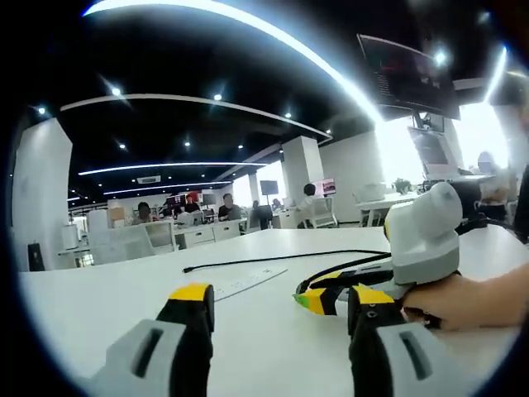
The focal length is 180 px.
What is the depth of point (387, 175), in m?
4.163
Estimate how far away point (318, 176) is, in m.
4.546
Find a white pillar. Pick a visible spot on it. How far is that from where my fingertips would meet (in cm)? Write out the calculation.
Where the fingertips would meet: pixel (273, 270), depth ≈ 12.4 cm
White pillar: pixel (303, 169), depth ≈ 436.3 cm
Ahead = object depth - fingertip depth = 436.3 - 12.4 = 423.9 cm
Right of the fingertips ≈ 67.4 cm
Down from the fingertips ≈ -92.3 cm
Distance = √(ahead² + right² + down²) = √(423.9² + 67.4² + (-92.3)²) = 439.0 cm
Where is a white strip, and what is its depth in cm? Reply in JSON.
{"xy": [168, 186], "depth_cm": 533.8}
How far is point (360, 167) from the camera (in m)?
4.776
